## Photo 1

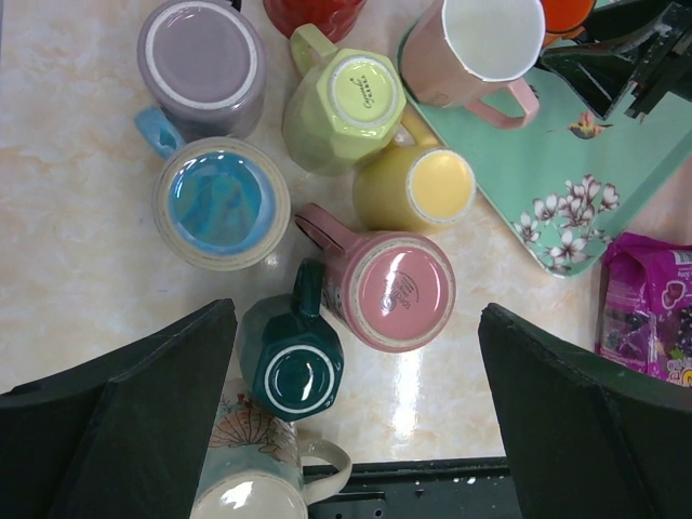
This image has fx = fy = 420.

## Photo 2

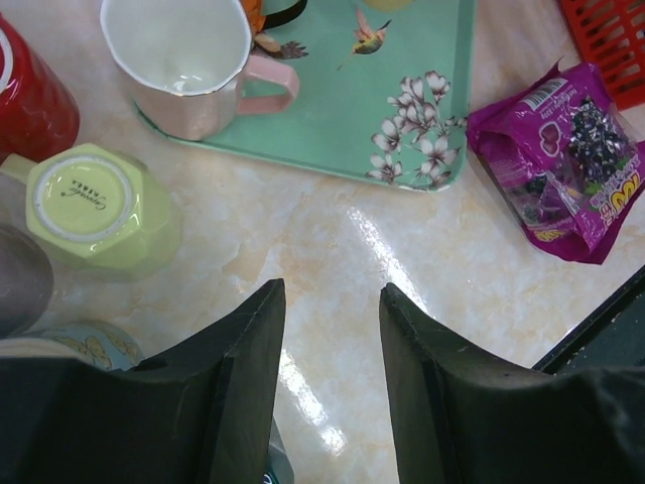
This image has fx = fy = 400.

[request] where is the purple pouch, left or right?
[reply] right
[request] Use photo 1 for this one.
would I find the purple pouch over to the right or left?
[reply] right
